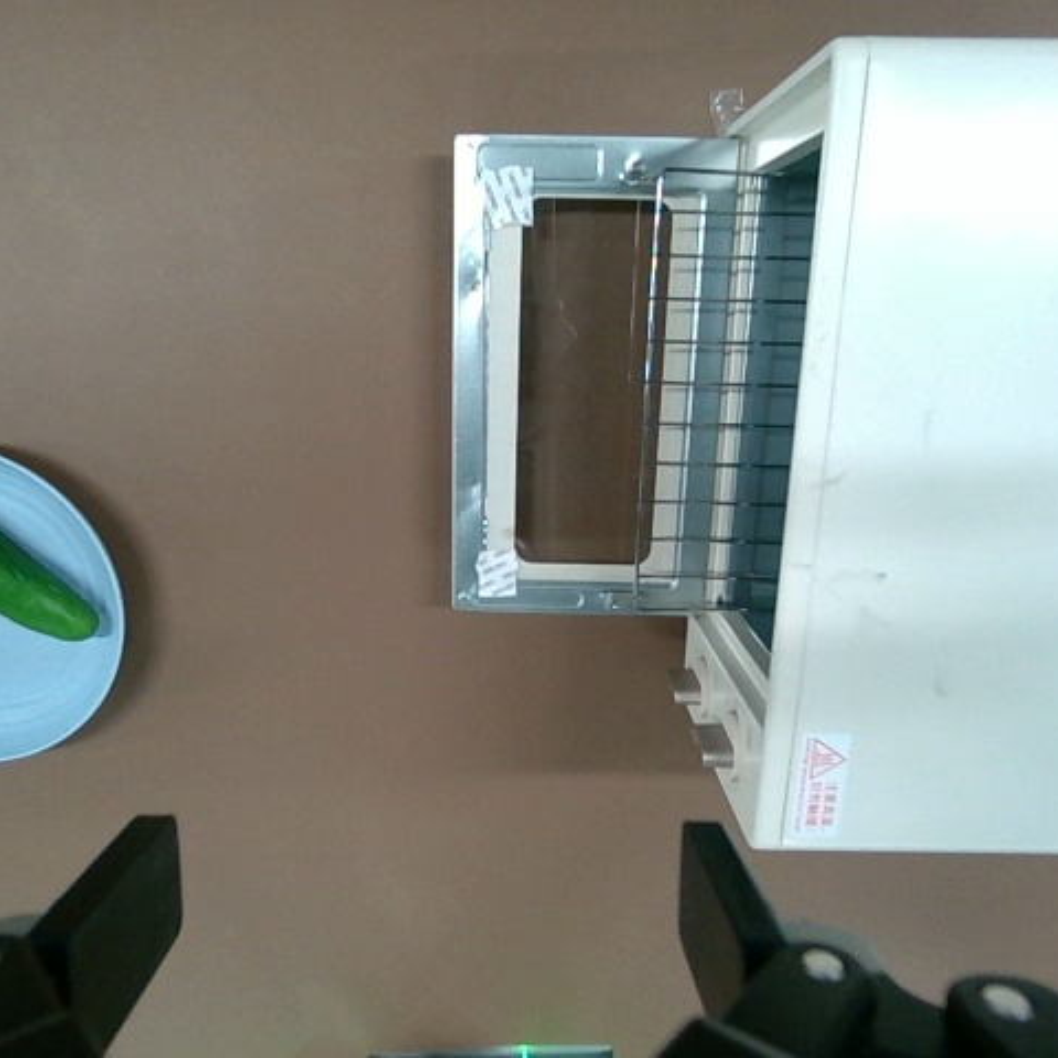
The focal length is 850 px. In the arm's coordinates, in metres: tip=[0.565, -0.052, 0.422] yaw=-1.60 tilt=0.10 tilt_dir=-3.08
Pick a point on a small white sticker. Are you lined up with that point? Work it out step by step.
Small white sticker: pixel (505, 186)
Going straight down, the gripper lands at: (479, 473)
Offset right in the picture ~ 0.020 m
Offset up in the picture ~ 0.169 m
Picture right, in the arm's axes = (cos(yaw), sin(yaw)) = (cos(-1.60), sin(-1.60)) = (-0.029, -1.000)
Picture up, in the arm's axes = (-sin(yaw), cos(yaw)) = (1.000, -0.029)
Move = offset right * picture right + offset up * picture up = 0.020 * (-0.029, -1.000) + 0.169 * (1.000, -0.029) = (0.168, -0.025) m
Goal = tip + move = (0.565, -0.052) + (0.168, -0.025) = (0.733, -0.077) m
Length of the move = sqrt(0.168**2 + (-0.025)**2) = 0.170 m
Lined up (within 0.02 m)? 0.170 >= 0.02, so no
